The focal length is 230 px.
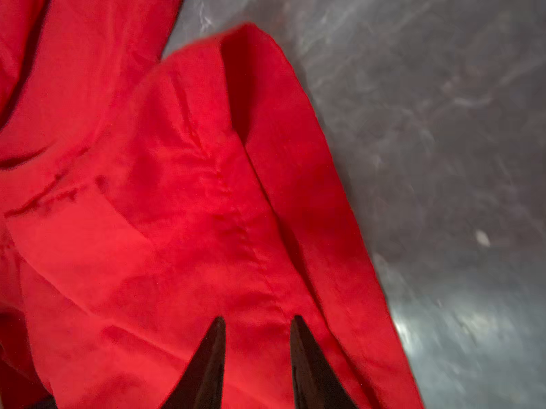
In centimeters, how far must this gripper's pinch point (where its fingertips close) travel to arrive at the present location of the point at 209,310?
5.9

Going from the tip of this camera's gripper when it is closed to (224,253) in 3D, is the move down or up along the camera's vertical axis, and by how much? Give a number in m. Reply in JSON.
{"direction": "up", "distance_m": 0.020}

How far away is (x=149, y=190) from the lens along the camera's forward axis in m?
0.136

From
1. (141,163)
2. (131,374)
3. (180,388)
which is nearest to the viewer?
(180,388)

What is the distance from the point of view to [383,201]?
118 mm

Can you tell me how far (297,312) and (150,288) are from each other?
0.099 meters

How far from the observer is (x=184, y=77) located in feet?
0.399

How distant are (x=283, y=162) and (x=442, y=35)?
0.085 meters

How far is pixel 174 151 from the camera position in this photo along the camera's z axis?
0.131m

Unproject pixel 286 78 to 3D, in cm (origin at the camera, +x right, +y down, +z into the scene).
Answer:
(0.7, -6.5, 12.6)

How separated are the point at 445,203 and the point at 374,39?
0.256 feet

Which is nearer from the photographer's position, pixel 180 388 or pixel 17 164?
pixel 180 388

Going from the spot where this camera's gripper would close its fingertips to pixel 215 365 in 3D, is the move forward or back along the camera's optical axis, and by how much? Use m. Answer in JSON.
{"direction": "back", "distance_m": 0.022}

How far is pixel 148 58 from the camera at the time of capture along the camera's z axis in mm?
149

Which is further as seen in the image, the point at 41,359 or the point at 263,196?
the point at 41,359

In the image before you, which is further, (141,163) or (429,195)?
(141,163)

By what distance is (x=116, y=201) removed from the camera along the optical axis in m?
0.138

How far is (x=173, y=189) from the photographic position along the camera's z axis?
136mm

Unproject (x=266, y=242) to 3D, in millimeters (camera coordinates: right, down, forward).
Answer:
(-5, 21, 135)

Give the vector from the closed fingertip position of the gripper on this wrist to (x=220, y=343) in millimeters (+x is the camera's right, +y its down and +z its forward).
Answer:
(-10, -2, -13)

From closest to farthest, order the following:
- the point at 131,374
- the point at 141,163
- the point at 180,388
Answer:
the point at 180,388, the point at 141,163, the point at 131,374

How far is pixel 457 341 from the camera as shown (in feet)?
0.373

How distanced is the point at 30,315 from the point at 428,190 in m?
0.331

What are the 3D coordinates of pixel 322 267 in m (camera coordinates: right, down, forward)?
(0.026, 0.032, 0.130)

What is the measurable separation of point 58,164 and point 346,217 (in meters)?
0.236

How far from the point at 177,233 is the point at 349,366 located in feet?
0.396

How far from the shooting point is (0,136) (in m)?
0.212
